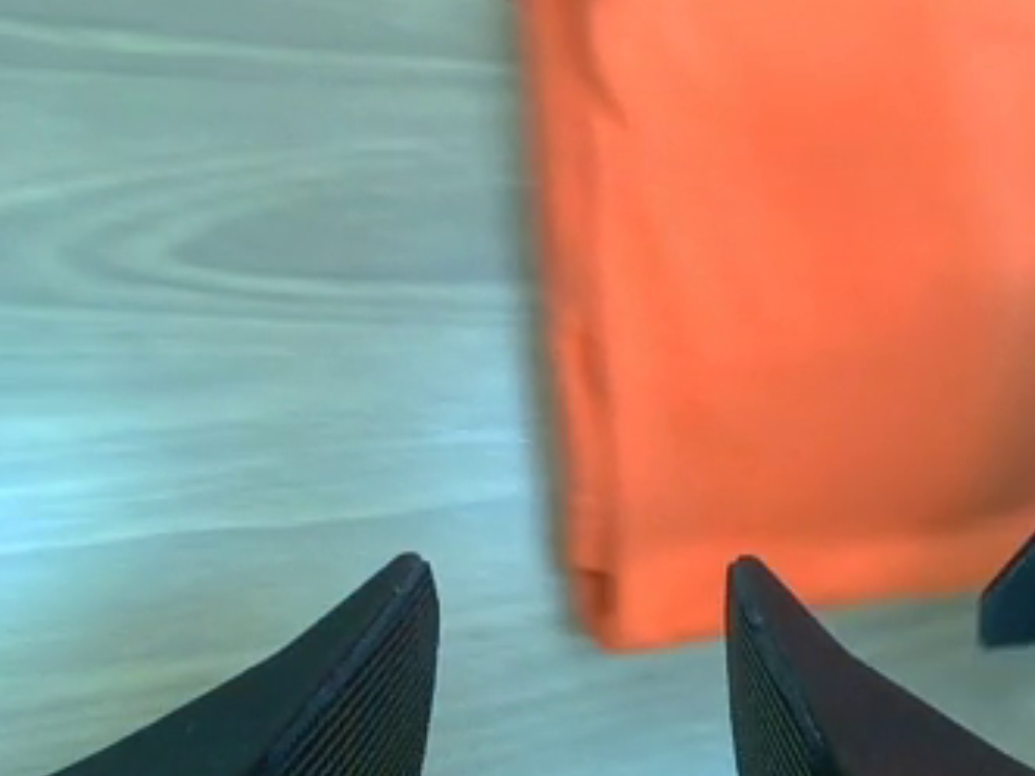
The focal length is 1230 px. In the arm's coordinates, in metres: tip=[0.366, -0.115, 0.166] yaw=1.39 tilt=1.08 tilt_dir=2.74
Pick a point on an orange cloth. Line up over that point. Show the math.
Orange cloth: pixel (877, 216)
Going straight down, the gripper lands at: (360, 611)
Error right in the picture ≈ 0.139 m
Error up in the picture ≈ 0.110 m
Picture right, in the arm's axes = (cos(yaw), sin(yaw)) = (cos(1.39), sin(1.39)) = (0.180, 0.984)
Picture up, in the arm's axes = (-sin(yaw), cos(yaw)) = (-0.984, 0.180)
Move = error right × picture right + error up × picture up = 0.139 × (0.180, 0.984) + 0.110 × (-0.984, 0.180) = (-0.083, 0.157) m
New position = tip + move = (0.366, -0.115) + (-0.083, 0.157) = (0.283, 0.042) m
Distance to move = √((-0.083)² + 0.157²) = 0.178 m
Lined up already (within 0.02 m)? 0.178 ≥ 0.02, so no
